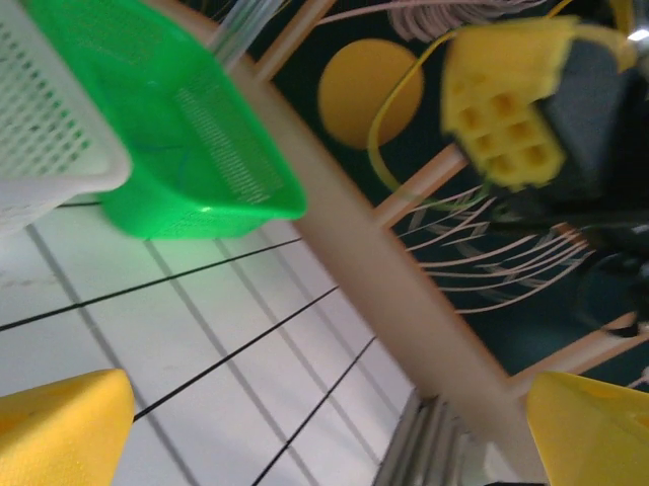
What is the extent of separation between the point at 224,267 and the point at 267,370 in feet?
0.434

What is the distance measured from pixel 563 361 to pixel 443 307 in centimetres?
19.1

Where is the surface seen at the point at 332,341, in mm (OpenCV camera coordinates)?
(13, 131, 546)

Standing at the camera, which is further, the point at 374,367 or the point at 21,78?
the point at 374,367

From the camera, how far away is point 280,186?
1.793 ft

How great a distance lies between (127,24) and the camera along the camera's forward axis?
54.2 cm

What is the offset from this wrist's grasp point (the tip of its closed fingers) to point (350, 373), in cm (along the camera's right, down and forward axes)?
(3.5, 13.5, 43.7)

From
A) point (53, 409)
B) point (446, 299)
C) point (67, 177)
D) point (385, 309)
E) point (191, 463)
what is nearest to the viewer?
point (53, 409)

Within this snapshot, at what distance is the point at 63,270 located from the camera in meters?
0.327

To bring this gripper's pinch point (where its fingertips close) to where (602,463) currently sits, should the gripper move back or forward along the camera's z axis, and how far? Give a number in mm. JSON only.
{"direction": "back", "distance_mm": 23}

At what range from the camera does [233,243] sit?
52.4 cm

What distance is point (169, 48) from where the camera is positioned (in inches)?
23.45

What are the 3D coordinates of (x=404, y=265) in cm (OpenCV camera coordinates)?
(13.8, 3.5, 68.2)

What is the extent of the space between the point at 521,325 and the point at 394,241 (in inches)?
9.33

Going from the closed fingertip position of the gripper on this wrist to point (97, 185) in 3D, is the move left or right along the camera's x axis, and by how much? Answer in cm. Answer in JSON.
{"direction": "left", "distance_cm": 15.2}

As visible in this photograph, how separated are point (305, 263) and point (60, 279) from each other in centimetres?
36.1

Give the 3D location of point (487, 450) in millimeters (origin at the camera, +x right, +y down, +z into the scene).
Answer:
(236, 293, 568)

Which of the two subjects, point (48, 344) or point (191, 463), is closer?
point (48, 344)

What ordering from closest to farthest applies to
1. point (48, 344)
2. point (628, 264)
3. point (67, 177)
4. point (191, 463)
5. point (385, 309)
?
point (628, 264)
point (67, 177)
point (48, 344)
point (191, 463)
point (385, 309)

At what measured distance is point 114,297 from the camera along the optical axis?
0.346 metres

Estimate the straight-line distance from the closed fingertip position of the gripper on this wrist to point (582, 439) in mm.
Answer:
52

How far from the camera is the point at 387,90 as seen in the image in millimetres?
653

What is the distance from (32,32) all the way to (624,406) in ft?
1.398

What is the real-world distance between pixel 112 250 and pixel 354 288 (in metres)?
0.437

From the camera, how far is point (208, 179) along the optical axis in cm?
56.6

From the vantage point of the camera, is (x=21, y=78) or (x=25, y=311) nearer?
(x=25, y=311)

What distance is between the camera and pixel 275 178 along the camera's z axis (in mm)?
552
